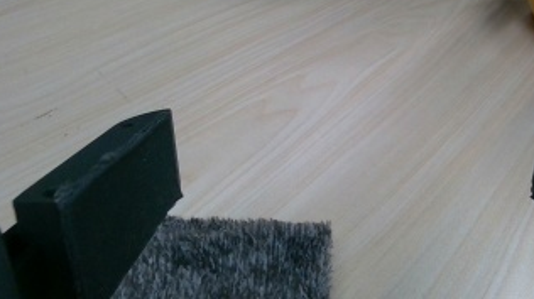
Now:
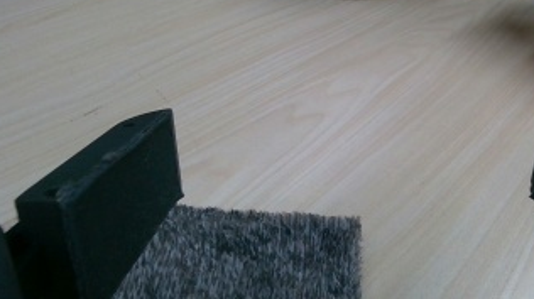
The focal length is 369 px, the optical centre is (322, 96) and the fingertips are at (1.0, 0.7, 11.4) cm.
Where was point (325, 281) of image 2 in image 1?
[290, 294]
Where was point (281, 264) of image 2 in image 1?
[241, 278]
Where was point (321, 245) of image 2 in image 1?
[287, 255]
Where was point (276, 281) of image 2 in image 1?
[235, 297]
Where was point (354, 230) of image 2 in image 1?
[322, 237]
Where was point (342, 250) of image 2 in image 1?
[309, 260]
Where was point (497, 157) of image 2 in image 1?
[480, 151]
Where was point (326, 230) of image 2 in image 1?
[292, 238]
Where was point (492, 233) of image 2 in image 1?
[474, 233]
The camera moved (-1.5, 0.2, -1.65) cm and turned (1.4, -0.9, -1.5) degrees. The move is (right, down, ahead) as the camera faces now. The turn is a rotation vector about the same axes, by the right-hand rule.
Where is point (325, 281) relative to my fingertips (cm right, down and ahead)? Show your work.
Same point in image 1: (290, 294)
Lens distortion: small
With the camera's turn undone = (290, 294) rotated by (-1.4, 0.9, 1.5) degrees = (290, 305)
Shift in x = 290 − 325 = -35 px
Pixels from centre = 290 − 322 = -32 px
Depth = (focal length × move right − pixels from centre × move ahead) ÷ shift = (369 × (-1.5) − (-32) × (-1.65)) ÷ (-35) = (-553.5 − 52.8) ÷ (-35) = -606.3 ÷ (-35) = 17.3 cm
Right of the camera = (x − centre x) × depth ÷ focal length = (325 − 322) × 17.3 ÷ 369 = 0.1 cm
Down from the camera = (y − centre y) × depth ÷ focal length = (281 − 96) × 17.3 ÷ 369 = 8.7 cm
From the fingertips = (right, down, depth) − fingertips = (0.1, 8.7, 17.3) − (1.0, 0.7, 11.4) = (-0.9, 8.0, 5.9) cm
Between the fingers? no
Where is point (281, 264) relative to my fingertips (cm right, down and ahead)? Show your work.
Same point in image 1: (241, 278)
Lens distortion: small
With the camera's turn undone = (241, 278) rotated by (-1.4, 0.9, 1.5) degrees = (241, 287)
Shift in x = 241 − 281 = -40 px
Pixels from centre = 241 − 322 = -81 px
Depth = (focal length × move right − pixels from centre × move ahead) ÷ shift = (369 × (-1.5) − (-81) × (-1.65)) ÷ (-40) = (-553.5 − 133.65) ÷ (-40) = -687.15 ÷ (-40) = 17.2 cm
Right of the camera = (x − centre x) × depth ÷ focal length = (281 − 322) × 17.2 ÷ 369 = -1.9 cm
Down from the camera = (y − centre y) × depth ÷ focal length = (264 − 96) × 17.2 ÷ 369 = 7.8 cm
From the fingertips = (right, down, depth) − fingertips = (-1.9, 7.8, 17.2) − (1.0, 0.7, 11.4) = (-2.9, 7.1, 5.8) cm
Between the fingers? no
